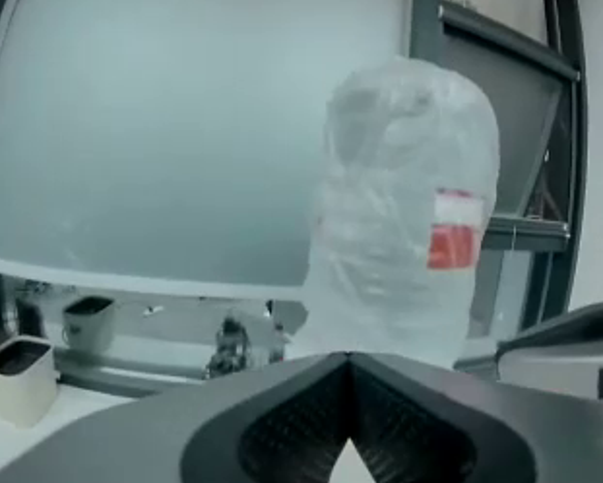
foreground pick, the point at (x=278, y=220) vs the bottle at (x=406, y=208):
The bottle at (x=406, y=208).
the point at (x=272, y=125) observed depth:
917mm.
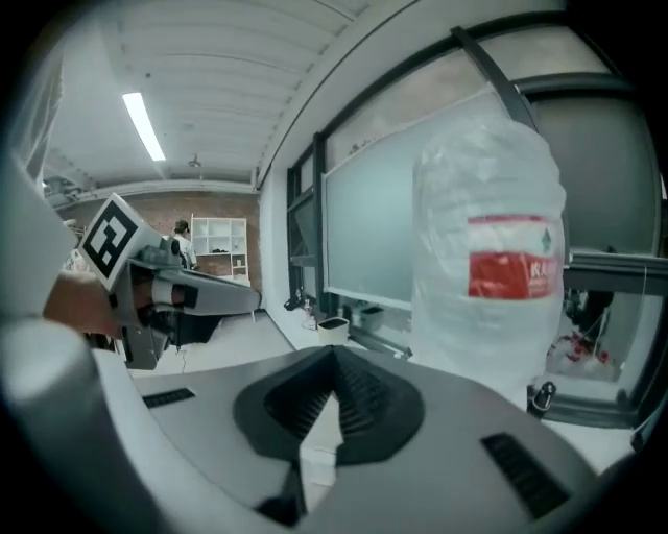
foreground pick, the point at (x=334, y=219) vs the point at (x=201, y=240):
The point at (x=334, y=219).
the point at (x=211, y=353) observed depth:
1483mm.
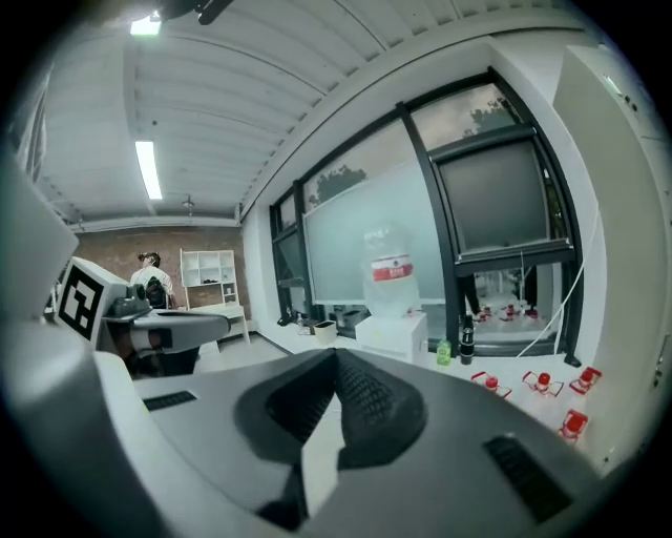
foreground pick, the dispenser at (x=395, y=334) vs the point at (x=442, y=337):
The dispenser at (x=395, y=334).
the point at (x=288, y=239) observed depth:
2523mm.
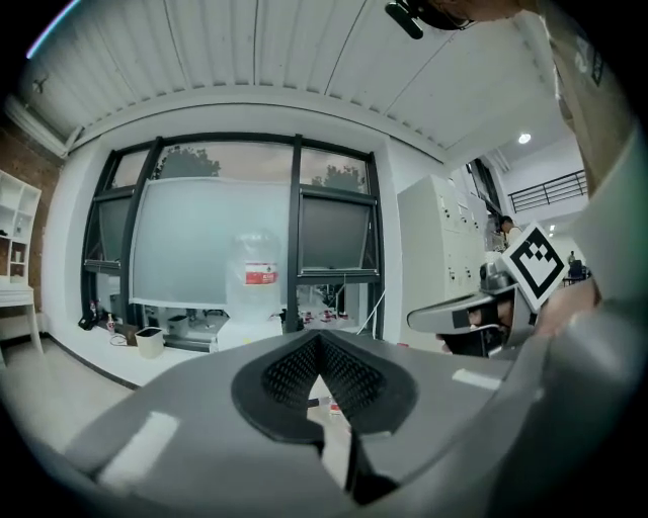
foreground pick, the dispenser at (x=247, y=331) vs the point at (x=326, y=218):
The dispenser at (x=247, y=331).
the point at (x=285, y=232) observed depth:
1380mm.
